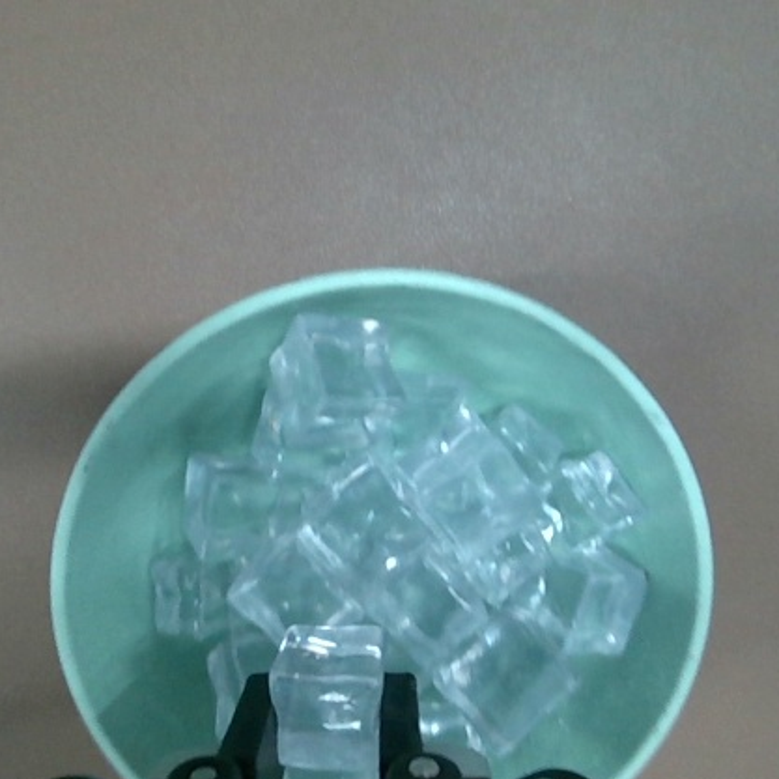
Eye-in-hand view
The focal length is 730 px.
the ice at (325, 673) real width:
2 cm
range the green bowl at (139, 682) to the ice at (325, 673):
5 cm
